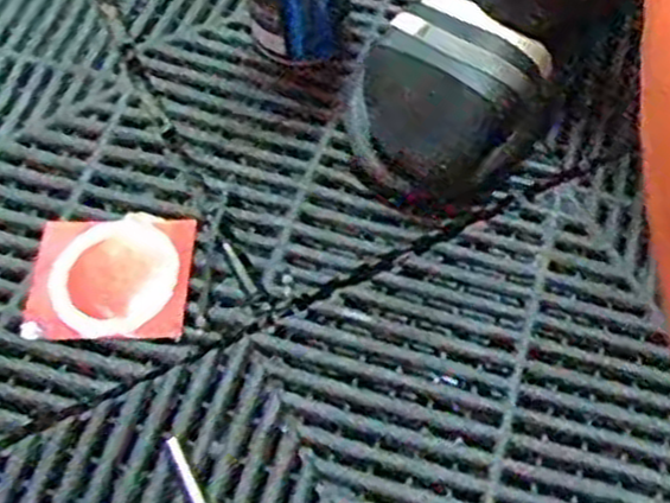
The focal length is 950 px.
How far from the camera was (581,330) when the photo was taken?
1.689 ft

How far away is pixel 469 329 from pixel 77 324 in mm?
210

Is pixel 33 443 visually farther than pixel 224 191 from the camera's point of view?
No

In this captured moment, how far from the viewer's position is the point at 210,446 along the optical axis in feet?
1.62

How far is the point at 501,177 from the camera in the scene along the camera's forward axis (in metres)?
0.55

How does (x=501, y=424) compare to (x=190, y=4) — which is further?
(x=190, y=4)

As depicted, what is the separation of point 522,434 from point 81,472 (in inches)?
8.70

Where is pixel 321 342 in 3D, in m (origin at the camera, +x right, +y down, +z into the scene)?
(-0.006, 0.048, 0.518)

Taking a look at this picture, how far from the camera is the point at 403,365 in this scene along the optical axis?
0.51 meters

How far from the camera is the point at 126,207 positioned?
55.9 cm

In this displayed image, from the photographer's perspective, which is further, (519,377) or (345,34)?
(345,34)

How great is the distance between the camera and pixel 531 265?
53.0 cm

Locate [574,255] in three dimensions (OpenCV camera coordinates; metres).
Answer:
(0.138, 0.003, 0.535)

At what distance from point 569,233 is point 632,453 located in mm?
129

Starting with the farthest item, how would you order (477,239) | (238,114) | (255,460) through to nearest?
(238,114) → (477,239) → (255,460)

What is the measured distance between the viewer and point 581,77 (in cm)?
54.2

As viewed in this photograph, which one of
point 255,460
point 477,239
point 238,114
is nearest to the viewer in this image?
point 255,460

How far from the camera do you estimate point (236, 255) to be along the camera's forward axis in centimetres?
54.1

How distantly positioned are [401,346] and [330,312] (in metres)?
0.04

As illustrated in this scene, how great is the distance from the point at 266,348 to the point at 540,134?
0.20 meters

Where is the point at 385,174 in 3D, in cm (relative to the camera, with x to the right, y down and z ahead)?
(3.1, -4.6, 56.2)

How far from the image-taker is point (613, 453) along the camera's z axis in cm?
48.4

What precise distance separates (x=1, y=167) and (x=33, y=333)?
0.12 metres
